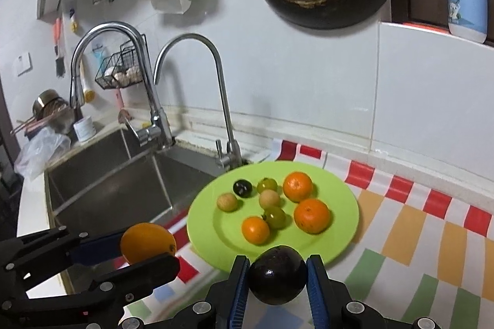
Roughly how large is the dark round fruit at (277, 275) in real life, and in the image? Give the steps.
Actual size ≈ 2.7 cm
Endpoints: (261, 254), (295, 298)
Size in the image = sqrt((295 - 261)^2 + (298 - 254)^2) = 56 px
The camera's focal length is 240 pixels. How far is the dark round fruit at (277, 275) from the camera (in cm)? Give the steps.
Distance from the camera = focal length * actual size / size in the image = 240 * 2.7 / 56 = 11.6 cm
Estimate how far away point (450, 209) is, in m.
0.29
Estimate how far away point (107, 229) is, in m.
0.52
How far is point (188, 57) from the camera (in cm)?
48.7
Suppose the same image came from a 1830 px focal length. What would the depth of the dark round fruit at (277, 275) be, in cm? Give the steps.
Distance from the camera = focal length * actual size / size in the image = 1830 * 2.7 / 56 = 88.2 cm
